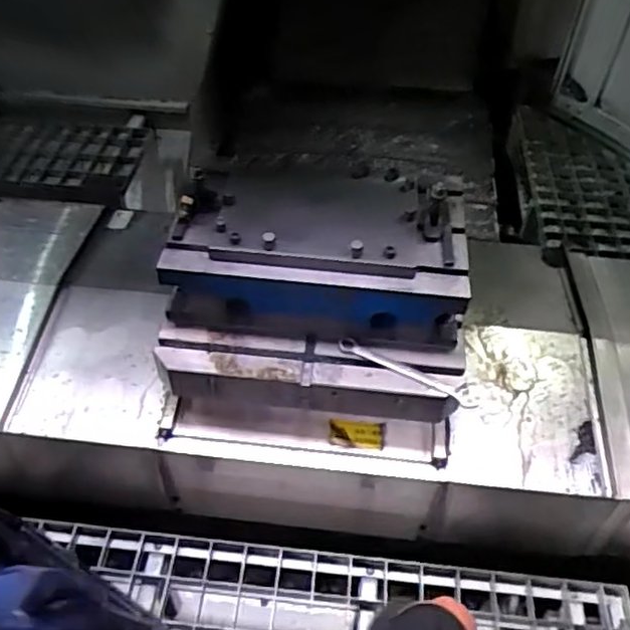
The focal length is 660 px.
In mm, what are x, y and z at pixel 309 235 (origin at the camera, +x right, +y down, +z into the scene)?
(-9, -149, 1226)

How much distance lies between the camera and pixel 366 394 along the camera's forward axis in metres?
1.235

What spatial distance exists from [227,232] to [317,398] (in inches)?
14.28

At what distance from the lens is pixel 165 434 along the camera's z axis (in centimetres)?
131.1

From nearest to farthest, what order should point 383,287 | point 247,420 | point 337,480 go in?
point 383,287
point 247,420
point 337,480

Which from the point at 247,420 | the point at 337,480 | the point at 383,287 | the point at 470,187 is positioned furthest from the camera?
the point at 470,187

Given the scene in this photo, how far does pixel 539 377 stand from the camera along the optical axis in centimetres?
140.7

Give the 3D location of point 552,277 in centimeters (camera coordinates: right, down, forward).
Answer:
(58.2, -9.1, 160.8)

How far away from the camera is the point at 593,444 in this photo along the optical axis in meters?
1.304

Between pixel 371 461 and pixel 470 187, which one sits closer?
pixel 371 461

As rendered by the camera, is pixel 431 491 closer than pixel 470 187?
Yes

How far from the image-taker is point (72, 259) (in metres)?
1.619

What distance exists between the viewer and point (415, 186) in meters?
1.336

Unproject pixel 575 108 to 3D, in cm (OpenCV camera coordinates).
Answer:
(89.3, -71.0, 225.0)

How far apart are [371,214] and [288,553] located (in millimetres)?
678

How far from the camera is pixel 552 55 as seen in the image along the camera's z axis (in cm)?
242.9

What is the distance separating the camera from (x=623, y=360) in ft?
4.660

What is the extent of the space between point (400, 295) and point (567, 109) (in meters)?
1.445

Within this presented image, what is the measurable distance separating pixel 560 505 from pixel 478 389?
0.276 metres

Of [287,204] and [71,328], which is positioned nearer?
[287,204]

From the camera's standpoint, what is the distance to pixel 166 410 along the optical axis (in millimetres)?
1334

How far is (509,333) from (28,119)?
1728mm

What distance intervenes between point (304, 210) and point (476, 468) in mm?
607
